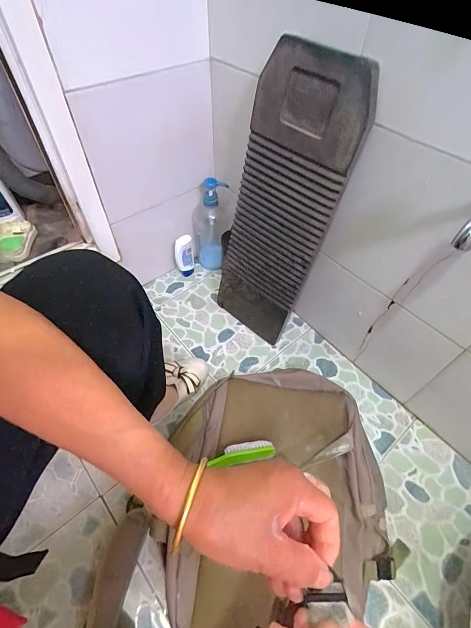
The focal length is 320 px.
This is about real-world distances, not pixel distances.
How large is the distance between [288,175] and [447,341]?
38.5 cm

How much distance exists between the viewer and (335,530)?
0.736 ft

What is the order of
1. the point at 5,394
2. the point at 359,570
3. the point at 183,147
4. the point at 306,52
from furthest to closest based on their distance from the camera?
the point at 183,147 > the point at 359,570 > the point at 306,52 > the point at 5,394

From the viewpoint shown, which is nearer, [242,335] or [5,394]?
[5,394]

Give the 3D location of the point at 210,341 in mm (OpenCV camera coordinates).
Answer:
(-62, 68, 794)

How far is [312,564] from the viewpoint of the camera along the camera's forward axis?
0.206 metres

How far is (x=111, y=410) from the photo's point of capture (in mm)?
224

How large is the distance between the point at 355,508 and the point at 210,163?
2.938ft

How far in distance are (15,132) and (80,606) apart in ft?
2.811

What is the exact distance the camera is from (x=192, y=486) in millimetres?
203

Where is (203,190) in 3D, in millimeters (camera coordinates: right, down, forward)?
(-77, -295, 773)

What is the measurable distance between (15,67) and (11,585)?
818 millimetres

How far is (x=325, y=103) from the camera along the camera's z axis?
1.510ft

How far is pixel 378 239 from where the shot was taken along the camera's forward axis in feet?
1.822

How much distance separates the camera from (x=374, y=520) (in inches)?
22.00

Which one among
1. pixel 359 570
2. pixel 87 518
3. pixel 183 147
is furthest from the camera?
pixel 183 147

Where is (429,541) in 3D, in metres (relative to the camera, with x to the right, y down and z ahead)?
(0.340, 0.399, 0.568)

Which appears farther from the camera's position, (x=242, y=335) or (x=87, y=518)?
(x=242, y=335)

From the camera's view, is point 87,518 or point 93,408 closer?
point 93,408

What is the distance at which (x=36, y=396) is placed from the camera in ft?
0.703

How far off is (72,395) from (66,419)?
0.61 inches

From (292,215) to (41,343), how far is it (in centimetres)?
47.0

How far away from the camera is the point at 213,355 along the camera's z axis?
77.5 cm
